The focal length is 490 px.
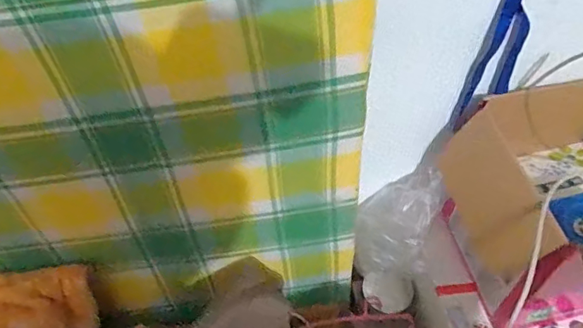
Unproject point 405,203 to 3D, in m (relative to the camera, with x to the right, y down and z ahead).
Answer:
(0.124, 0.043, 0.527)

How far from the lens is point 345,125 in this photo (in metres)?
0.395

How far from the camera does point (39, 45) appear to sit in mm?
323

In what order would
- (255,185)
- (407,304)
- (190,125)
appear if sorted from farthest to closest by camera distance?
(407,304) → (255,185) → (190,125)

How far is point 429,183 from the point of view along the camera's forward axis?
1.681ft

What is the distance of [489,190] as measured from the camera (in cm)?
43.3

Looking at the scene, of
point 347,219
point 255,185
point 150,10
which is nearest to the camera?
point 150,10

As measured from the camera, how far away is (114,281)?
502mm

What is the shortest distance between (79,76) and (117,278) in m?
0.244

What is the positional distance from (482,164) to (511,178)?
0.114 ft

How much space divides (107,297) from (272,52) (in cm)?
32.7

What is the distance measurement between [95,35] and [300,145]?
0.574 feet

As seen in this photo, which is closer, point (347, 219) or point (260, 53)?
point (260, 53)

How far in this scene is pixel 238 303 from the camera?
427mm

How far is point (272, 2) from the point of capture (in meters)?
0.313

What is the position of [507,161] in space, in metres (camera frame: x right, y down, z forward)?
(0.188, -0.002, 0.423)

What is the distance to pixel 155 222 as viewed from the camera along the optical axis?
465 millimetres

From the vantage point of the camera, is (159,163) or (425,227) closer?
(159,163)

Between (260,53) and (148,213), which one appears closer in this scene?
(260,53)

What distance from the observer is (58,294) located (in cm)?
47.7

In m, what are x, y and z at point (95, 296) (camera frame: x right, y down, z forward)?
(-0.201, 0.135, 0.498)

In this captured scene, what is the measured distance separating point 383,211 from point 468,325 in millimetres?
147
